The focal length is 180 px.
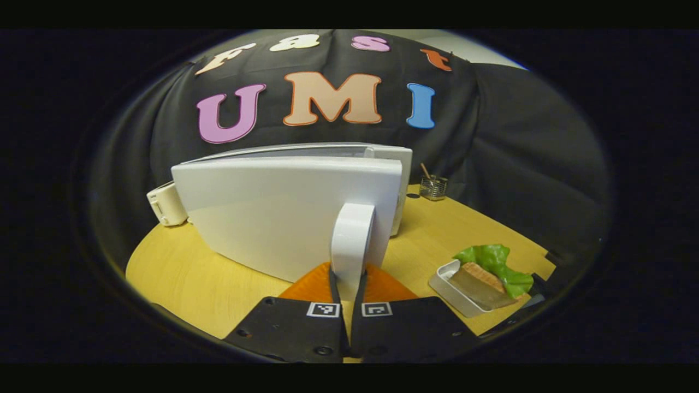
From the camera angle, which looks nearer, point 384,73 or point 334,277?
point 334,277

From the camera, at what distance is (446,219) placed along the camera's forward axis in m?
0.448

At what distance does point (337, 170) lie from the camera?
115 mm

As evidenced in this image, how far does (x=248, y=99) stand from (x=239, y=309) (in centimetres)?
64.7

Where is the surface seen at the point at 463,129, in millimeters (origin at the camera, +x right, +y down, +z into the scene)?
(560, -393, 659)

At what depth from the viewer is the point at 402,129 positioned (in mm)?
614

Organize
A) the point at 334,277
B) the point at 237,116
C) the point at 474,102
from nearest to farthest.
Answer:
the point at 334,277
the point at 237,116
the point at 474,102

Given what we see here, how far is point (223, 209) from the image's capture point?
0.165 meters

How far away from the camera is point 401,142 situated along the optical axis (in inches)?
25.06

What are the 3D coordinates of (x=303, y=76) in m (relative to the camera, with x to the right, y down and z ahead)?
(-0.158, -0.472, 0.429)

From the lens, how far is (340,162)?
0.116m

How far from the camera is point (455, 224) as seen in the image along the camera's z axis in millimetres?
416

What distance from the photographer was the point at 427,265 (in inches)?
10.89

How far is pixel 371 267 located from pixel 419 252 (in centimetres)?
23.2

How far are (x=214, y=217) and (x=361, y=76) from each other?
25.34 inches

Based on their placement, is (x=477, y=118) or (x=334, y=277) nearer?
(x=334, y=277)

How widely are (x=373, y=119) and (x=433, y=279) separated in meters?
0.592

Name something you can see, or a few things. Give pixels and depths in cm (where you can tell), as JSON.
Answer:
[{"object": "door", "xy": [284, 210], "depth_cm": 14.3}, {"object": "microwave", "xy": [401, 185]}, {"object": "shallow white rectangular tray", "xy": [445, 284], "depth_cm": 19.4}, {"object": "pale wooden bench", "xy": [437, 234], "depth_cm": 37.1}, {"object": "small white appliance", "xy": [165, 203]}, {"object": "food", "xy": [491, 270]}]
